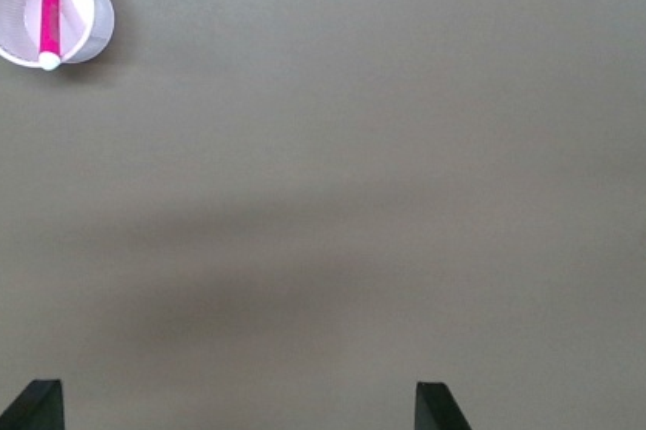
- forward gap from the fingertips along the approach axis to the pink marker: 0.30 m
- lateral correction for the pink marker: left
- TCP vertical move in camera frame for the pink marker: up
